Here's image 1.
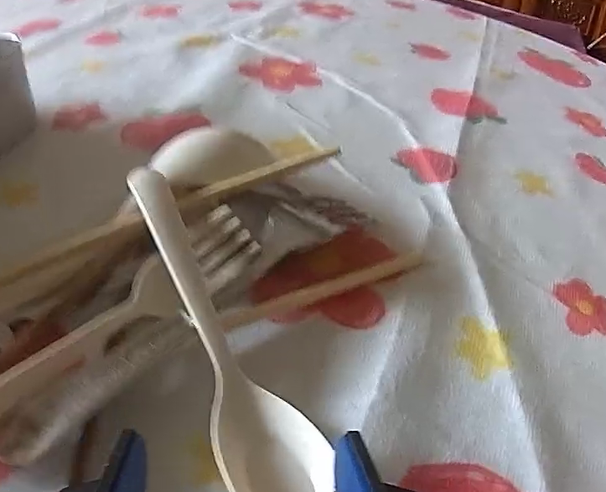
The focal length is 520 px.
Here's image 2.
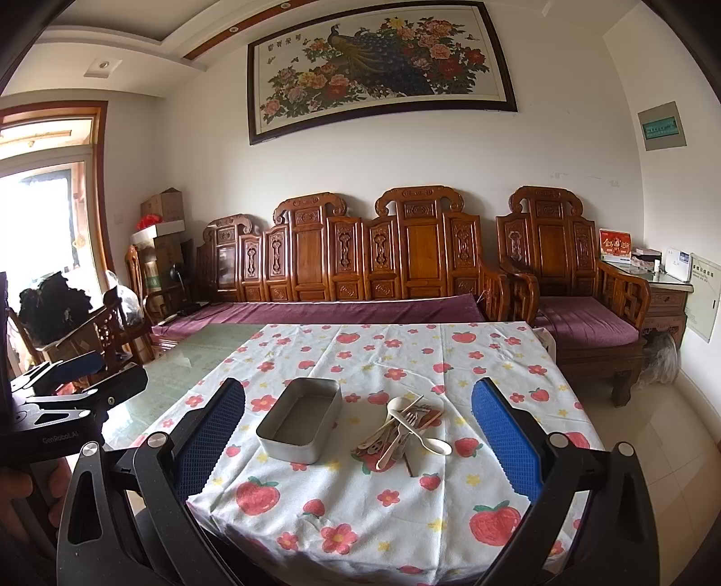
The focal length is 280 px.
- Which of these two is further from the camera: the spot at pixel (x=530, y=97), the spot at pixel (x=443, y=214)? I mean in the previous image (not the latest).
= spot at pixel (x=530, y=97)
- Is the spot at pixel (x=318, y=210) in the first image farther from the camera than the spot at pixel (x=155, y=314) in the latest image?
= No.
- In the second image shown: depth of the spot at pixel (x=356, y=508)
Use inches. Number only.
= 13.5
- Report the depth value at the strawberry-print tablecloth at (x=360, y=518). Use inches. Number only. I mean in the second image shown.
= 12.7
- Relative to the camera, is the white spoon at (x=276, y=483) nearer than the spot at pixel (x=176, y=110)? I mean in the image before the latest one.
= Yes.
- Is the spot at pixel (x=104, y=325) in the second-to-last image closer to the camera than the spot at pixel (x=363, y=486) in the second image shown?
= Yes.
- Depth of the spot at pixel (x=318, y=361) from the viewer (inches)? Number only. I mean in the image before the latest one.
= 6.8
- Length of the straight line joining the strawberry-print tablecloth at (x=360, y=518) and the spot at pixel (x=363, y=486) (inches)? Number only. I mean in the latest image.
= 2.5
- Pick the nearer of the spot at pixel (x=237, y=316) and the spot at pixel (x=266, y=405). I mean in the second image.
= spot at pixel (x=266, y=405)
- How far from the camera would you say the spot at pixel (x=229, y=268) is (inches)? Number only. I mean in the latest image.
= 75.8
